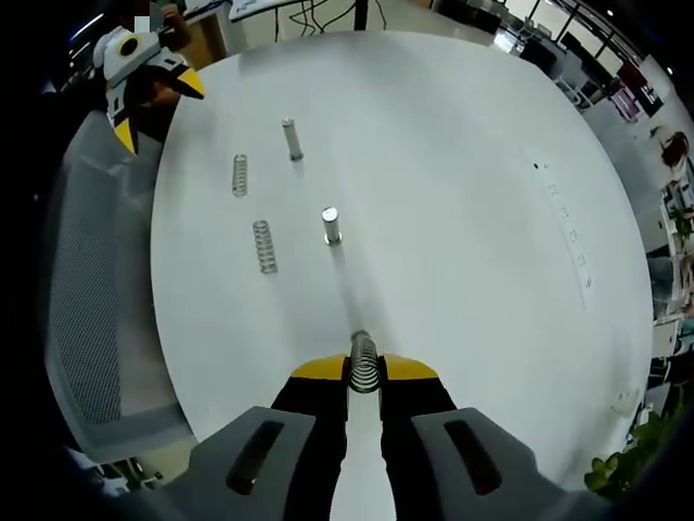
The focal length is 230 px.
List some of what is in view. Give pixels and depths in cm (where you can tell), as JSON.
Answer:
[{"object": "spring", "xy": [365, 361], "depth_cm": 11.1}, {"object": "grey mesh chair", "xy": [92, 315]}]

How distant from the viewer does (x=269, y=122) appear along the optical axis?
0.259m

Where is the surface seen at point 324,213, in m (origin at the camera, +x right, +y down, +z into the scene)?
(-0.024, -0.030, 0.166)

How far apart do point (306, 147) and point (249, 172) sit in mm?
73

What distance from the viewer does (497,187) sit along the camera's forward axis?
0.825 feet

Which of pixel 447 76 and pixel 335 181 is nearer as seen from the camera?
pixel 335 181

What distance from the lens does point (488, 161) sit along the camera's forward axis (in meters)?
0.263

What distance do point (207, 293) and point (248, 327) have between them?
2.32 inches

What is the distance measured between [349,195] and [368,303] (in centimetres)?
11.1

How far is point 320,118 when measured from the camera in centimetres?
26.3

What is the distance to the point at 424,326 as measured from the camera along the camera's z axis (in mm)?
203

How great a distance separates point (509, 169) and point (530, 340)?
0.768 ft

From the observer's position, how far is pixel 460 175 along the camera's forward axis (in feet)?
0.823

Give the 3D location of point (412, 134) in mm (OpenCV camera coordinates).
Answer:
(72, -157, 263)

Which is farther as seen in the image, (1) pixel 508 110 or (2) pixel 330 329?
(1) pixel 508 110

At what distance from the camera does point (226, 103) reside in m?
0.272

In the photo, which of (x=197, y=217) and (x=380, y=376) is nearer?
(x=380, y=376)

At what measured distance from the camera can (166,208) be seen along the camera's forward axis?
219 mm
